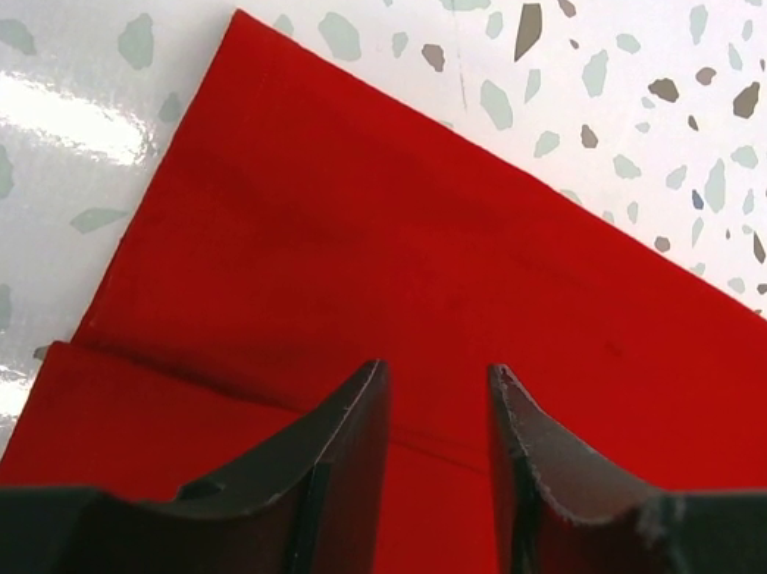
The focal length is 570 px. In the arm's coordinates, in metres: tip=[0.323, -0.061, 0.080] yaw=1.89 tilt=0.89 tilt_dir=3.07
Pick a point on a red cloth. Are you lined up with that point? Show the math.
Red cloth: pixel (319, 231)
Going straight down, the gripper lands at: (362, 338)
Offset right in the picture: about -0.016 m
Offset up in the picture: about 0.038 m
Picture right, in the arm's axes = (cos(yaw), sin(yaw)) = (cos(1.89), sin(1.89)) = (-0.314, 0.949)
Picture up, in the arm's axes = (-sin(yaw), cos(yaw)) = (-0.949, -0.314)
Move = offset right * picture right + offset up * picture up = -0.016 * (-0.314, 0.949) + 0.038 * (-0.949, -0.314) = (-0.031, -0.027) m
Target = tip + move = (0.323, -0.061) + (-0.031, -0.027) = (0.292, -0.088) m
Length of the move = sqrt((-0.031)^2 + (-0.027)^2) = 0.041 m
Lined up (within 0.02 m)? 0.041 >= 0.02, so no
